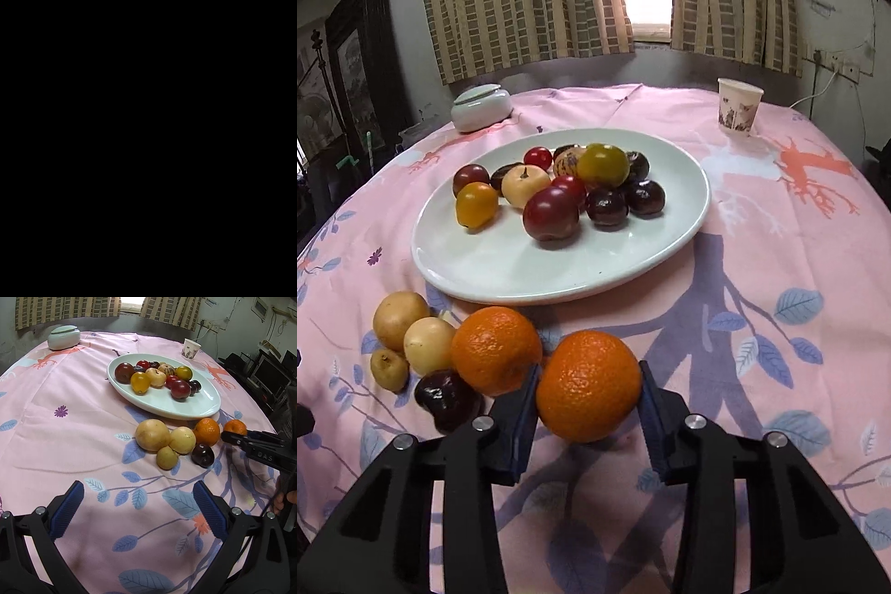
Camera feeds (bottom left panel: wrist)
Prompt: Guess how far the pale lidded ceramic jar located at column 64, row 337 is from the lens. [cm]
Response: 32.2 centimetres

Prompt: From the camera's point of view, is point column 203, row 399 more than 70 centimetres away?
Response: nope

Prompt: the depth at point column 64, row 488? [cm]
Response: 13.3 centimetres

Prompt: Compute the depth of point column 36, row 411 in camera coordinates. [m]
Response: 0.181 metres

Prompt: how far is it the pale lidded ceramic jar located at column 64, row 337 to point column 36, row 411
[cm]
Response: 37.2 centimetres

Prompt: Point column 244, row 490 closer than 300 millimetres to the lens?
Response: yep

